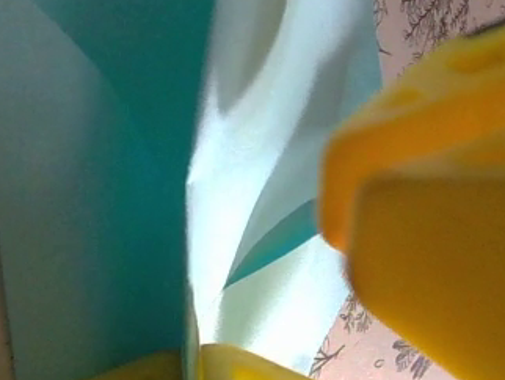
Question: From the jaws, how far left or right is the paper at 101,90?
Answer: From here, 1.3 centimeters left.

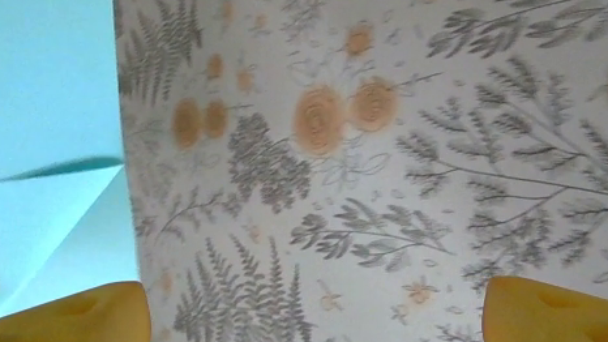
Question: From the jaws, how far left or right is the paper at 9,98?
Answer: From here, 14.0 centimeters left.

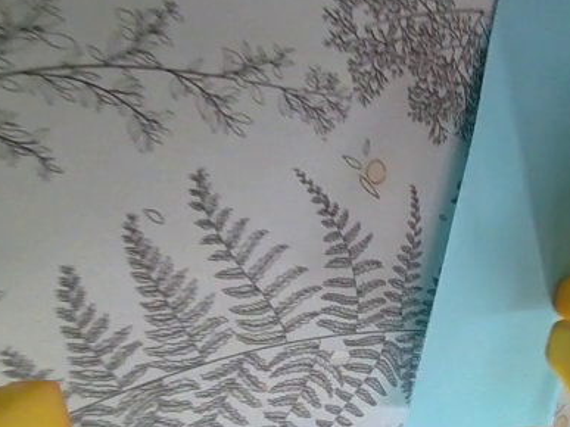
Question: From the jaws, how far left or right is the sheet at 554,120?
Answer: From here, 8.0 centimeters right.

